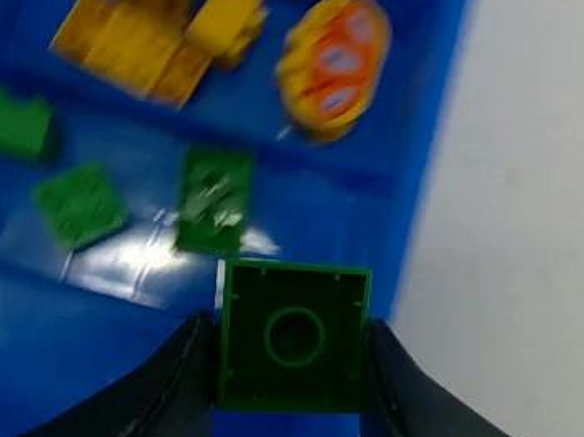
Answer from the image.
> Suppose you stand behind the camera facing the same way. Which shoulder, left or right, is the yellow brick at (132, 49) closer to?
left
> Approaching the green lego brick at (292, 343) to sweep it apart from the yellow brick at (132, 49): come at it from the right or left, in camera terms?
left
